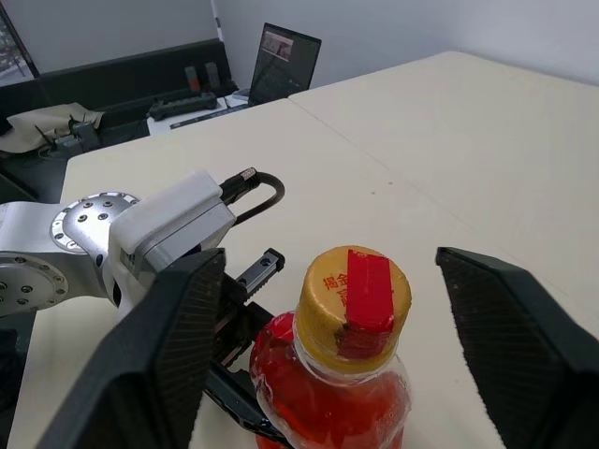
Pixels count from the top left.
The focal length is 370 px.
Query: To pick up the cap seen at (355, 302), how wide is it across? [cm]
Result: approx. 2.8 cm
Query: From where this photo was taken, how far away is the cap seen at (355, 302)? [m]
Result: approx. 0.097 m
